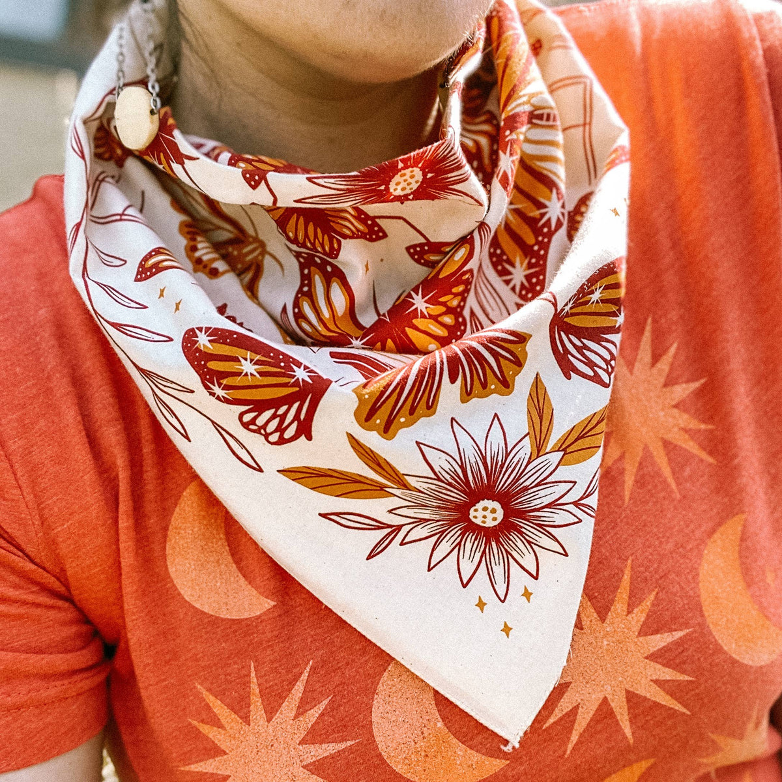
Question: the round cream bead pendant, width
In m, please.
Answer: 0.013 m

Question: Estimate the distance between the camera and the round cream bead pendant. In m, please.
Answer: 0.354 m

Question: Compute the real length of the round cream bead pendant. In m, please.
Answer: 0.020 m

